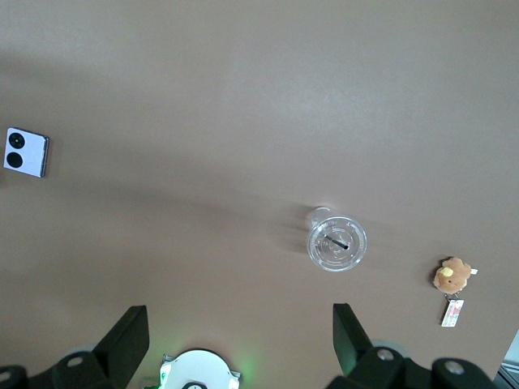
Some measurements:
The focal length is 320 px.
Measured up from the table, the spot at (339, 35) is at 0 mm.
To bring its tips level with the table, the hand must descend 488 mm.
